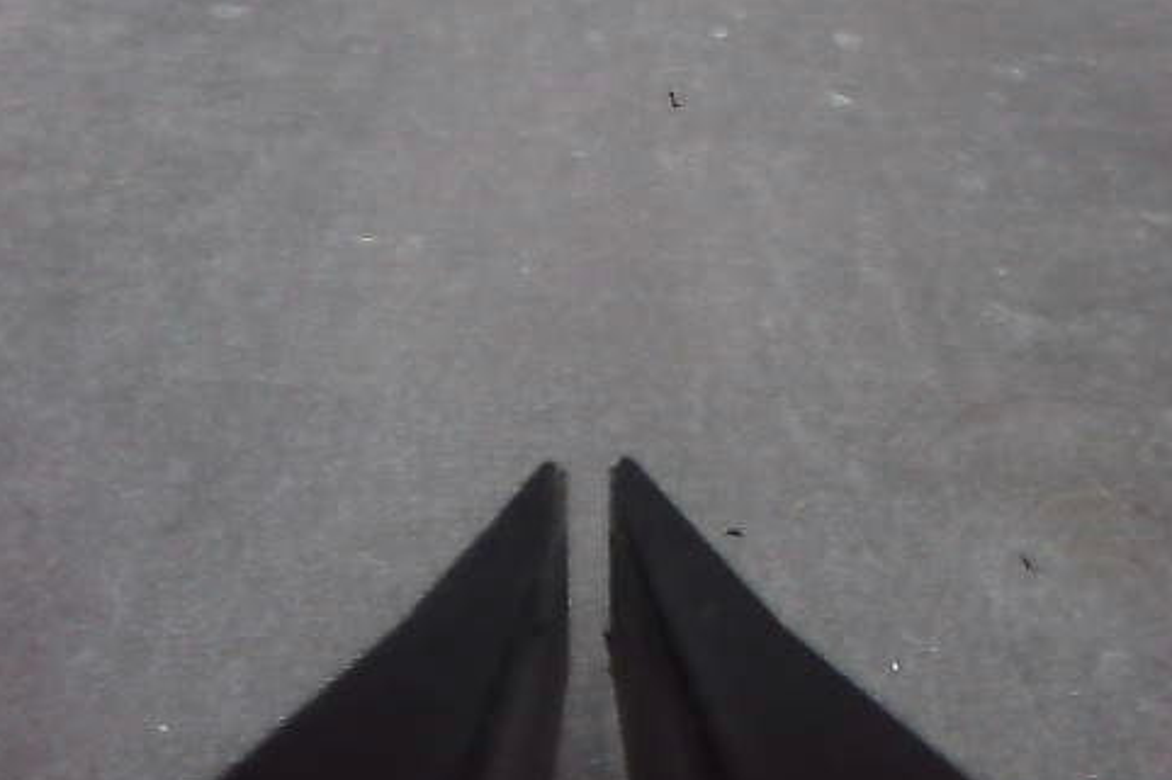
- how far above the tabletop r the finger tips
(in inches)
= 4.7
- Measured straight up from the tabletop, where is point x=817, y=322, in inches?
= 0.0
